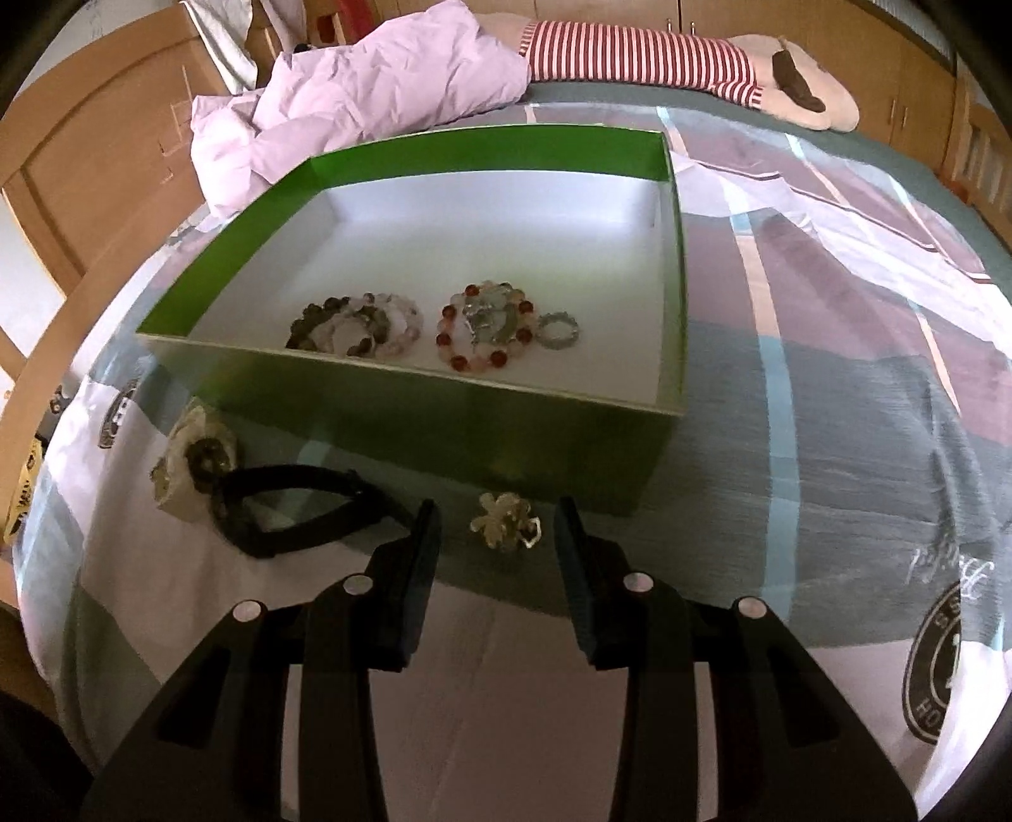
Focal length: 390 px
Pushing it toward the image centre, which direction does the black watch @ [285, 513] go: left or right?
A: right
B: left

A

After rotating the photo 90 degrees clockwise, is the pale flower-shaped brooch lower or higher than the black watch @ [285, 513]?
A: lower
B: higher

A

To fix the centring error on the white watch @ [190, 462], should the camera be rotated right or left?
A: left
B: right

A

Suppose the white watch @ [190, 462] and the pale flower-shaped brooch switched positions. On which side of the white watch @ [190, 462] would the pale flower-shaped brooch then be, left or right?
A: right
B: left

B

